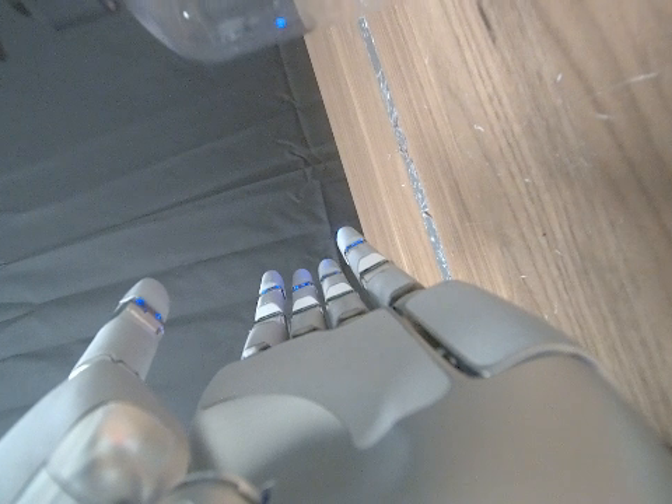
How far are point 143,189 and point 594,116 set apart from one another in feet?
2.059

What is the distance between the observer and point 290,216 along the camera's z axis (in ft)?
1.863

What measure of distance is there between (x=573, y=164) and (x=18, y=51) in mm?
905

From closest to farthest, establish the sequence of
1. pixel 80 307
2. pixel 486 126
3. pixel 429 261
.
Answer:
pixel 486 126 < pixel 429 261 < pixel 80 307

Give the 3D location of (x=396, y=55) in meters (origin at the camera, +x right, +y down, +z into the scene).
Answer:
(0.046, -0.145, 0.264)

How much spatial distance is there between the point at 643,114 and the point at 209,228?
1.811 ft

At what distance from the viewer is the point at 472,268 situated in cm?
24.8

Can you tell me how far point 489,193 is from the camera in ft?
0.668

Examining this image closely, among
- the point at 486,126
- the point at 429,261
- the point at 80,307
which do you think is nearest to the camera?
the point at 486,126

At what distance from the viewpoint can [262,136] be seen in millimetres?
576

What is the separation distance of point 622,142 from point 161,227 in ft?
1.976

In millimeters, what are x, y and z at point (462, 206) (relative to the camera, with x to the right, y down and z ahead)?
(86, -29, 236)

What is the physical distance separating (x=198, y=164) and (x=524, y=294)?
0.548 meters

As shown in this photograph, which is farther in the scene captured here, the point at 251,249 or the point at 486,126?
the point at 251,249

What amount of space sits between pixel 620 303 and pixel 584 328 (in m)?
0.025

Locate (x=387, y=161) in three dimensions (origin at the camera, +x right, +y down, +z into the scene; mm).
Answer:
(52, -90, 356)

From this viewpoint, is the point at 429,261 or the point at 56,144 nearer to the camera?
the point at 429,261

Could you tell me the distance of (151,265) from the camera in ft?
1.781

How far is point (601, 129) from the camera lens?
13.2 cm

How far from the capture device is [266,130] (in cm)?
57.8

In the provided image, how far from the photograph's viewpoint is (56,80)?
0.556 meters

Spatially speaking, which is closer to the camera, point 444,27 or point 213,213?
point 444,27

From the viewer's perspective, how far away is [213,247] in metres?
0.554
